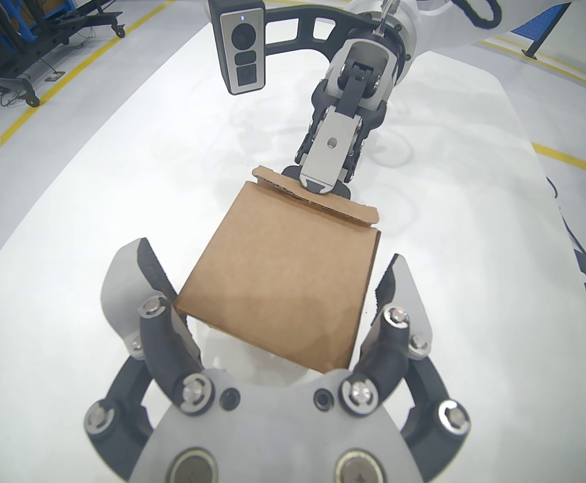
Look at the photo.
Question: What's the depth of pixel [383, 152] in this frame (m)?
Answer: Maybe 0.266 m.

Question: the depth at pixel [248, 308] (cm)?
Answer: It's about 9.9 cm away.

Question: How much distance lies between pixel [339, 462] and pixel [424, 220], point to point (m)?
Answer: I get 0.239 m.

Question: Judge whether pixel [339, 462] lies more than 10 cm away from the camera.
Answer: No.

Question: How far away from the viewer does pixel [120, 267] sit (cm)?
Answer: Maybe 8.5 cm.

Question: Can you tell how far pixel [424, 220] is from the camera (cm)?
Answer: 22.6 cm from the camera.

